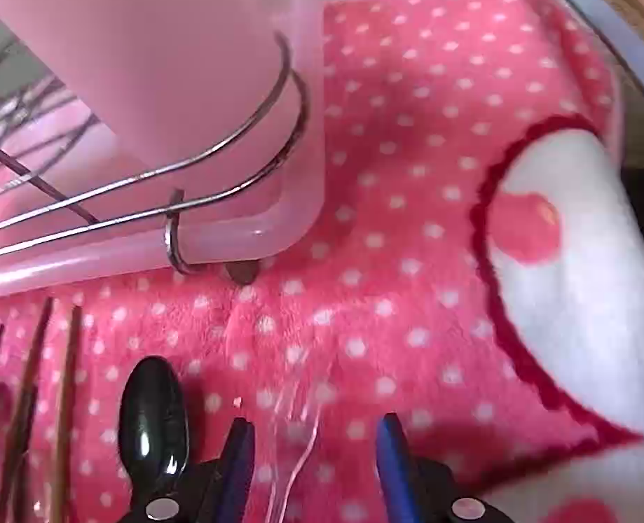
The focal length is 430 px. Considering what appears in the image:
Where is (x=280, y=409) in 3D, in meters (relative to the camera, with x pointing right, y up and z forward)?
(-0.015, -0.052, 0.146)

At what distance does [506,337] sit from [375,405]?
0.050 metres

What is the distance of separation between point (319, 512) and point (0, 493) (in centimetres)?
17.9

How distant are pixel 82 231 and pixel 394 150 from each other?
0.132 metres

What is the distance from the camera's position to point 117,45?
0.083 m

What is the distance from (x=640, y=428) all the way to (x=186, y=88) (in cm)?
16.4

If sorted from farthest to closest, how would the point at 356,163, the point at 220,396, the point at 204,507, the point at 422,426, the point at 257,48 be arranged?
1. the point at 356,163
2. the point at 220,396
3. the point at 422,426
4. the point at 257,48
5. the point at 204,507

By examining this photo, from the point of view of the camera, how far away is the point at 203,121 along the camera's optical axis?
0.111 metres

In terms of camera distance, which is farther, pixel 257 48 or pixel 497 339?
pixel 497 339

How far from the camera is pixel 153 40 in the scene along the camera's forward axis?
0.084 meters

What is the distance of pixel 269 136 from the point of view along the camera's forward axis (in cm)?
12.7

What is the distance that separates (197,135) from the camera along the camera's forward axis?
115mm

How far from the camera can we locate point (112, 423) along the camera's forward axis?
0.527 ft

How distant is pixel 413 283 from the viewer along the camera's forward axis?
15.3cm

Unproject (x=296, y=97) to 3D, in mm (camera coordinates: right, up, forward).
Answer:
(-8, 54, 134)

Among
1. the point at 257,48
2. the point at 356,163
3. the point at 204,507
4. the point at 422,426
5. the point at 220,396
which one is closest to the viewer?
the point at 204,507

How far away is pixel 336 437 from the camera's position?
137mm

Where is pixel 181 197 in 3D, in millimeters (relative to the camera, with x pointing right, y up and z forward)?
(-49, 23, 144)

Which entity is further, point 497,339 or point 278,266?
point 278,266

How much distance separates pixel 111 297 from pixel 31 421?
0.080m

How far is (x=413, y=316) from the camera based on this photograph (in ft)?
0.486

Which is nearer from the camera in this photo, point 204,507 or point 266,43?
point 204,507

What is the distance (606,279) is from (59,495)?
24.0 cm
